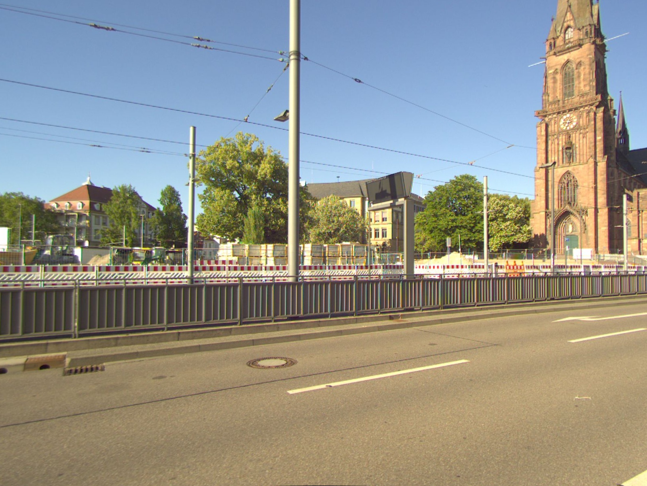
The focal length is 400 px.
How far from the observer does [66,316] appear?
21.7 ft

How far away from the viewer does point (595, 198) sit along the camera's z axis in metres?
79.8

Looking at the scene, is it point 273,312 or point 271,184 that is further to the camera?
point 271,184

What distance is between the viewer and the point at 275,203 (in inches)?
2518

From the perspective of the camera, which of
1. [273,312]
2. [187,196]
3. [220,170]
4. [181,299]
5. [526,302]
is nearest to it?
[181,299]

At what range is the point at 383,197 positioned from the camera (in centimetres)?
1133

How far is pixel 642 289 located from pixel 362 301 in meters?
15.2

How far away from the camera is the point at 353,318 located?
928cm

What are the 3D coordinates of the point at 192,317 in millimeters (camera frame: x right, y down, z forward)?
(-2503, 1370, 7611)

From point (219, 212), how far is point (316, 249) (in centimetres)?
3716

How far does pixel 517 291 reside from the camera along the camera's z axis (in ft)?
41.7

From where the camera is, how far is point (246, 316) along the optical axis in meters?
8.02

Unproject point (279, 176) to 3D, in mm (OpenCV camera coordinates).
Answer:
(-7334, -10702, 66559)

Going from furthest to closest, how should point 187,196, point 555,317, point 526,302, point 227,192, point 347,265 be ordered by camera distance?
1. point 227,192
2. point 347,265
3. point 187,196
4. point 526,302
5. point 555,317

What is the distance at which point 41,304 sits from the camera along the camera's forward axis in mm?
6445

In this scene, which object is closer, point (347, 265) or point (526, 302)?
point (526, 302)

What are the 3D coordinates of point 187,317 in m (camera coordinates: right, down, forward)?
(-2.60, 1.36, 7.56)

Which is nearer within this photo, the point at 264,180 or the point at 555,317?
the point at 555,317

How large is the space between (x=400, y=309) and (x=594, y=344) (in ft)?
14.1

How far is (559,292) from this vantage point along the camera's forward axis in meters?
14.1

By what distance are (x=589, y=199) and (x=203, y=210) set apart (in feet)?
242

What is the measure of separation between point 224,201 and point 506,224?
5388 centimetres

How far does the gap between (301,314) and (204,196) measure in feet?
190
